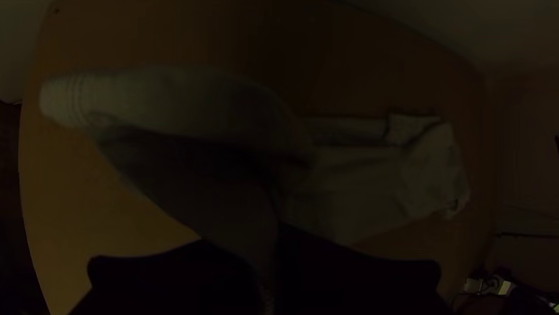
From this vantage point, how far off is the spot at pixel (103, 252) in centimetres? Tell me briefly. Close to 19.9 centimetres.
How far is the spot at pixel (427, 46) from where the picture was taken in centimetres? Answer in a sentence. It's 47.3 centimetres away.
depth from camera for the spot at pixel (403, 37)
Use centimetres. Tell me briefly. 43.4 centimetres from the camera.
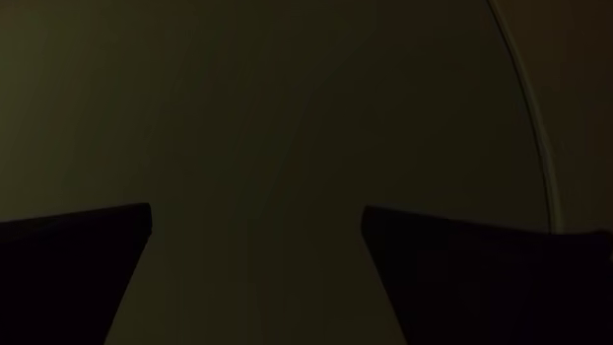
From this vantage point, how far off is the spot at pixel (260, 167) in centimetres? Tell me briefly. Close to 52.2 centimetres.
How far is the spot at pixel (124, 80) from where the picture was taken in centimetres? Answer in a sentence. It's 53.1 centimetres away.
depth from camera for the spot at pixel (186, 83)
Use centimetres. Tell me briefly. 53.7 centimetres from the camera.
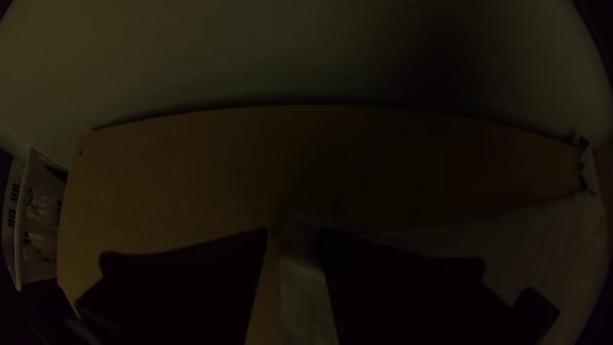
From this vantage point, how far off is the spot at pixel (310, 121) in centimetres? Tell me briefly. Close to 13.6 centimetres.
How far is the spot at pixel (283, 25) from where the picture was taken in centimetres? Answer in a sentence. It's 11.9 centimetres away.
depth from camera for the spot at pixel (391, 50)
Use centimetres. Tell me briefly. 12.7 centimetres from the camera.
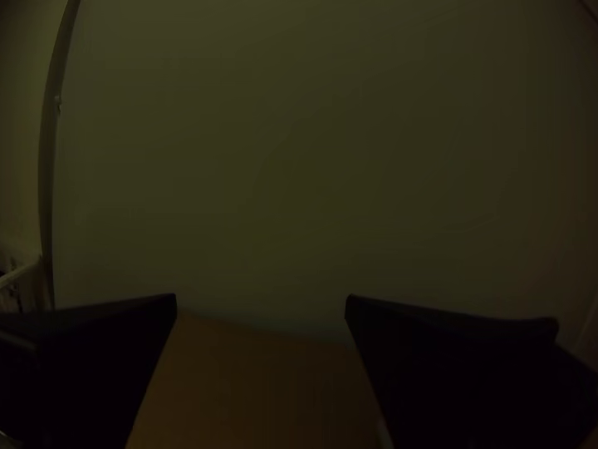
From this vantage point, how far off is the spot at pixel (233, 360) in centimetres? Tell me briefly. Close to 44.5 centimetres.
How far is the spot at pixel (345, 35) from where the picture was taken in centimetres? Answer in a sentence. It's 44.6 centimetres away.
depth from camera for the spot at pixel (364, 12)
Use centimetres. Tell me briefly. 43.1 centimetres from the camera.
